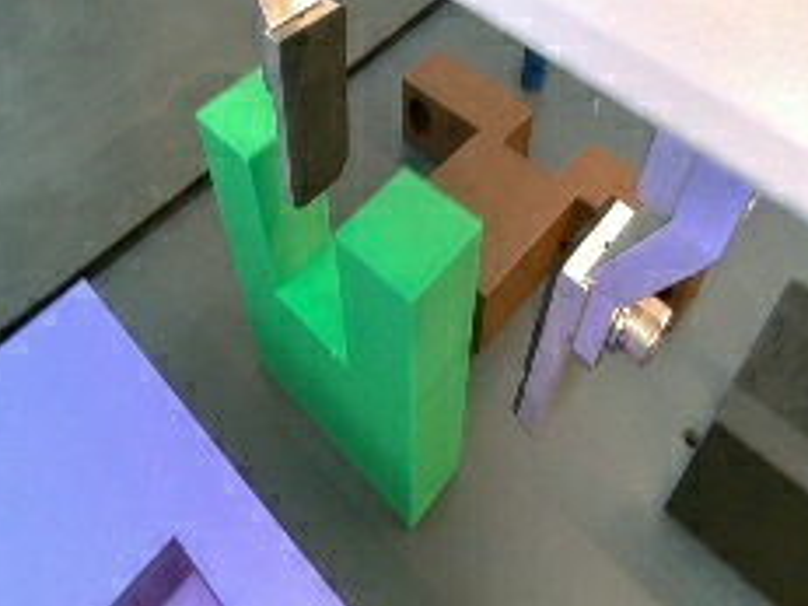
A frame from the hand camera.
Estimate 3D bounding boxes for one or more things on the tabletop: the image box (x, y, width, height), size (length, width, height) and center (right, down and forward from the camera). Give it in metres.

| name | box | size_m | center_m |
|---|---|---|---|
| green U-shaped block | [199, 74, 280, 451] | [0.099, 0.032, 0.099] | [-0.023, 0.012, 0.206] |

